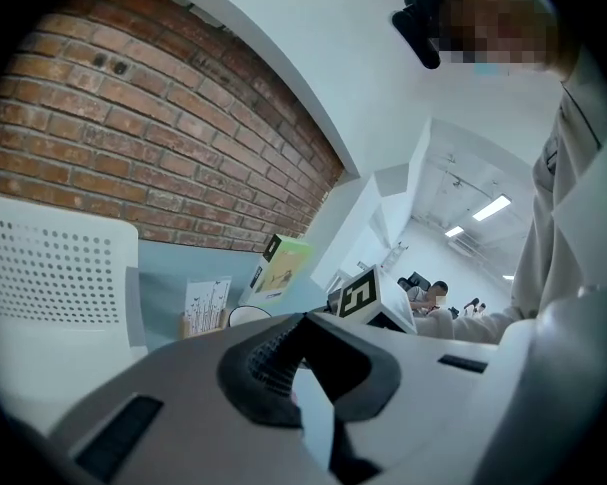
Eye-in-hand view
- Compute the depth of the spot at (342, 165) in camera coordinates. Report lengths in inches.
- 35 in
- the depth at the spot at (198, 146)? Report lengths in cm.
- 35 cm
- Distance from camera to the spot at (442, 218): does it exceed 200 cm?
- Yes
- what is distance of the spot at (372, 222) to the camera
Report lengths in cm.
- 215 cm
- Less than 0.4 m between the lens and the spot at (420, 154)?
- No
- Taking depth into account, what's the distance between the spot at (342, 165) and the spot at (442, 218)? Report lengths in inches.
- 207 in
